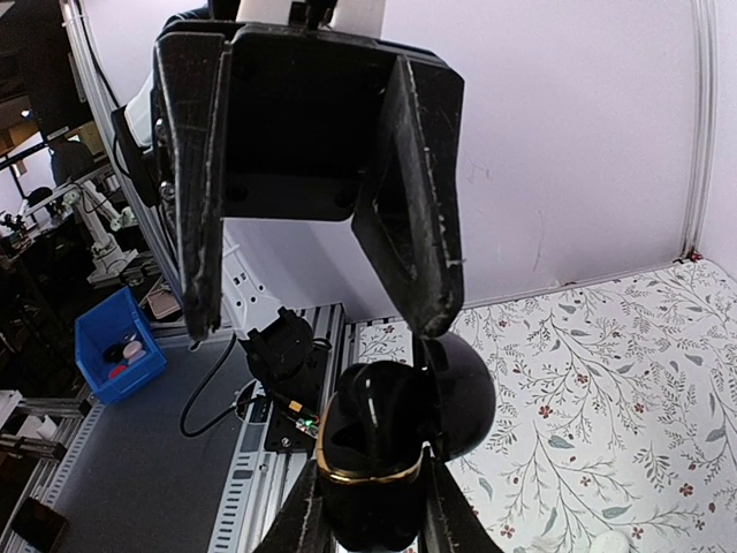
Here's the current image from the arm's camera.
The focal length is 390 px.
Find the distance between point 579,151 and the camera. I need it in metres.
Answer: Roughly 0.562 metres from the viewpoint.
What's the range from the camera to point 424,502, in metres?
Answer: I'd estimate 0.069 metres.
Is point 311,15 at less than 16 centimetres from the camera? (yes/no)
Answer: Yes
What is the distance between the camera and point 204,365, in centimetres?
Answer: That's 66.0 centimetres.
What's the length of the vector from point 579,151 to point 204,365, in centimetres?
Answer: Around 75.1 centimetres, point to point.
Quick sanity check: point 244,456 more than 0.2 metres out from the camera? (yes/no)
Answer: Yes
